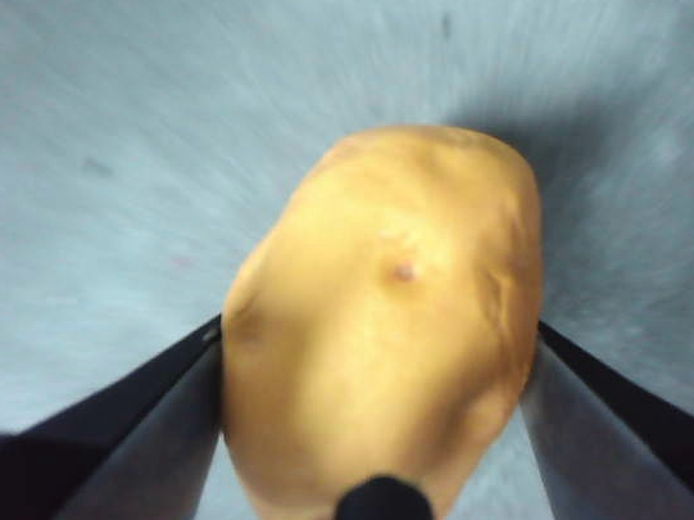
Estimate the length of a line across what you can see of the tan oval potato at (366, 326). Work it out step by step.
Physical span ≈ 5.8 cm
Opposite edges: (223, 326), (536, 326)
Span in the image = 536 - 223 = 313 px
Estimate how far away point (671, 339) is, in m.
0.163
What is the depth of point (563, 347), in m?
0.113
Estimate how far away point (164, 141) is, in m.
0.194
